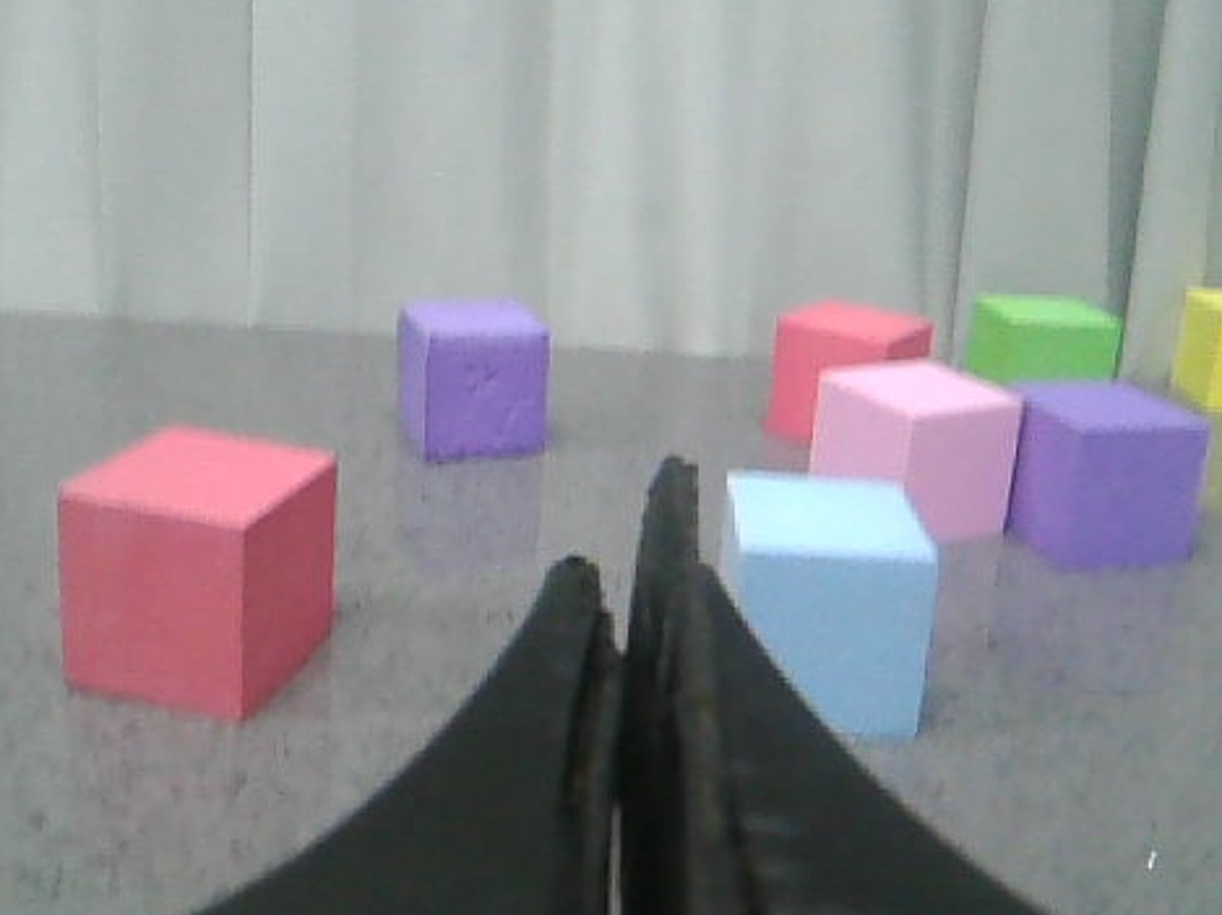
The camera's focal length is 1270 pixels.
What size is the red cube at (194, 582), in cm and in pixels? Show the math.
Physical size ≈ 9.0 cm
Edges: (190, 709), (199, 430)
Size in the image = √((199 - 190)² + (709 - 430)²) = 279 px
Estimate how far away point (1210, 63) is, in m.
0.76
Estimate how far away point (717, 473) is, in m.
0.61
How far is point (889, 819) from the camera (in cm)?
7.7
